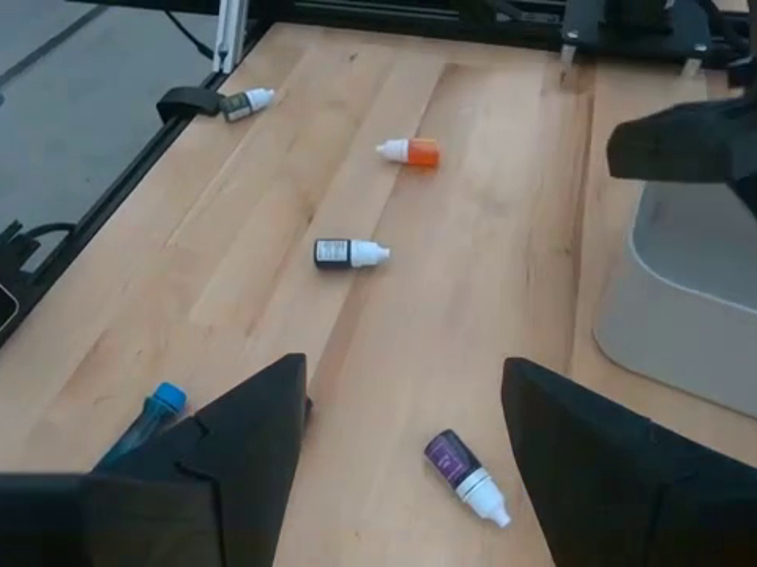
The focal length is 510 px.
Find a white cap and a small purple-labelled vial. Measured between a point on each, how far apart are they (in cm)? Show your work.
White cap: pixel (368, 252), depth ≈ 33.0 cm
Small purple-labelled vial: pixel (453, 459), depth ≈ 24.3 cm
Gap in the image plane ≈ 11.1 cm
Depth gap = 33.0 − 24.3 = 8.7 cm
Straight-line distance = √(gap in the image plane² + depth gap²) = √(11.1² + 8.7²) = 14.1 cm
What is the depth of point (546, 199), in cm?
37.2
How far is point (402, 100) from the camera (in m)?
0.457
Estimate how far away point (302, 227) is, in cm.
36.6
